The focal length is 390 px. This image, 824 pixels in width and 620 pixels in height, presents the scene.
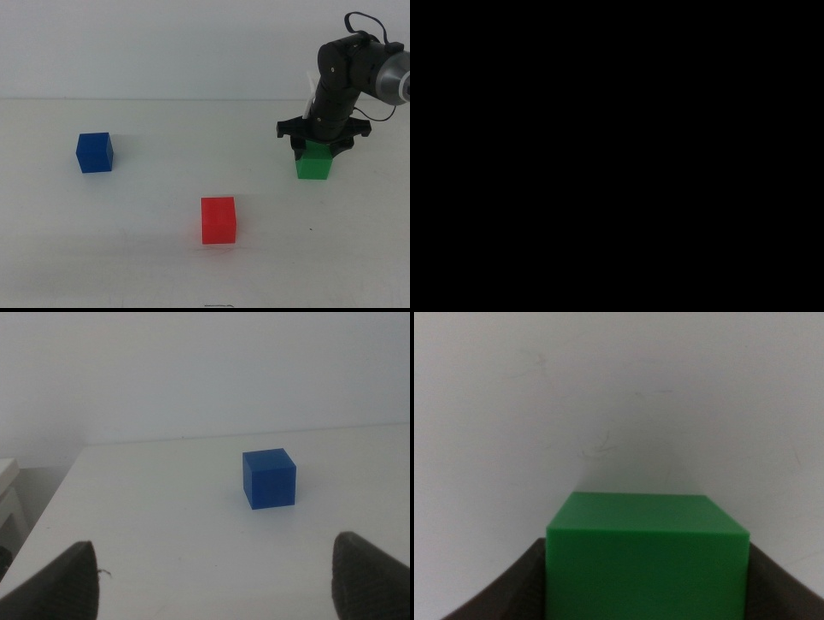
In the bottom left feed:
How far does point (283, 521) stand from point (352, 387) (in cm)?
30.5

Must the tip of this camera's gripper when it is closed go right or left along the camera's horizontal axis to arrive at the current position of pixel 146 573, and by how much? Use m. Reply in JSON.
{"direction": "left", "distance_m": 0.061}

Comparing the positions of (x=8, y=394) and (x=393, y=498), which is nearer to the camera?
(x=393, y=498)

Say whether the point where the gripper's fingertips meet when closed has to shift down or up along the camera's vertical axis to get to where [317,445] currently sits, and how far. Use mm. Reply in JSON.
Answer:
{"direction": "up", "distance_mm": 61}

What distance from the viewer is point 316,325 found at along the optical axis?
57.3 cm

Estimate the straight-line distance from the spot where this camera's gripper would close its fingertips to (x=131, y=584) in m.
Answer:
0.262

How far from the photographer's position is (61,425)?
65.0cm

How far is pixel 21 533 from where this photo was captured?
663 mm

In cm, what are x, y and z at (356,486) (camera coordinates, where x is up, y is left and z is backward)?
(-2.6, -18.5, -47.3)

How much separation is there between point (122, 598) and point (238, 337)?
40.9 cm

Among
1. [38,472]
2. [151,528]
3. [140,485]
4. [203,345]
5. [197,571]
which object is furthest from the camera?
[38,472]

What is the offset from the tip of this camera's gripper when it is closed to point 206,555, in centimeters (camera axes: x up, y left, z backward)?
(-6.0, 0.4, -26.5)

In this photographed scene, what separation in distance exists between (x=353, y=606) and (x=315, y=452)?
48.5cm

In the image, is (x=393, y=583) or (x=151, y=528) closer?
(x=393, y=583)

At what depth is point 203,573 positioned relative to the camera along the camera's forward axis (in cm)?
36.0

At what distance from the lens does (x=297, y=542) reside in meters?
0.389

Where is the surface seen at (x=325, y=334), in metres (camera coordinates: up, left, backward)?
(0.196, -0.179, -0.578)

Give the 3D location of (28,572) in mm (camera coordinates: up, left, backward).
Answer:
(-105, 173, -383)

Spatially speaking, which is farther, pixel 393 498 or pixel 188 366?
pixel 188 366

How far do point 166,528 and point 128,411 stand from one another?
0.895ft

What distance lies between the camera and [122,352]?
0.593 meters

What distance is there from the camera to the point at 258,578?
349 mm

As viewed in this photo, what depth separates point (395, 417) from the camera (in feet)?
2.085

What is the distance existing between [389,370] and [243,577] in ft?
1.425

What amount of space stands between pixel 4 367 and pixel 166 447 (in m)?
0.277

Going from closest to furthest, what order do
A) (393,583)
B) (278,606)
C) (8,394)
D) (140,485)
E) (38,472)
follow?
(393,583) < (278,606) < (140,485) < (8,394) < (38,472)

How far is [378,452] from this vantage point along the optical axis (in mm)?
552
